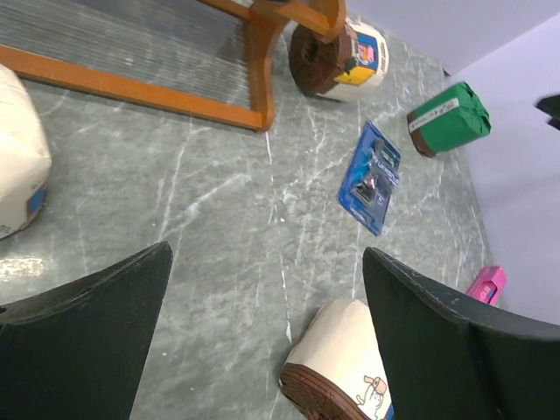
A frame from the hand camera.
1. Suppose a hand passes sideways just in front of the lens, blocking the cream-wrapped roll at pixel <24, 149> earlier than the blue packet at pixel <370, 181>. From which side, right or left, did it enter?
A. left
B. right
A
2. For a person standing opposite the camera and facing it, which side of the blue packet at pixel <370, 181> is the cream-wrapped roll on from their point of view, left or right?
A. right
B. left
A
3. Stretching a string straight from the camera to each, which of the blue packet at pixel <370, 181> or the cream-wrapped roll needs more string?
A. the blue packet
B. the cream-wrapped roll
A
